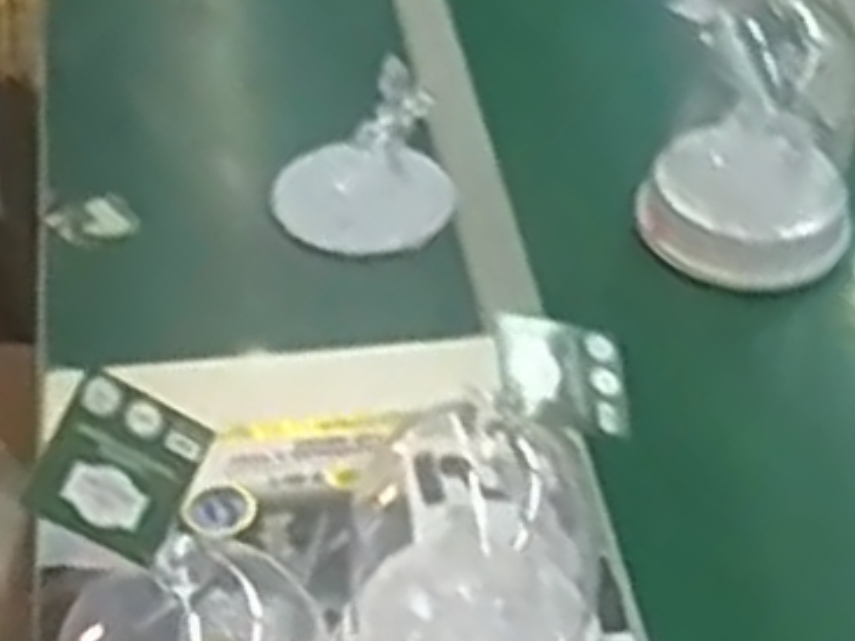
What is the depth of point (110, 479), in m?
0.686
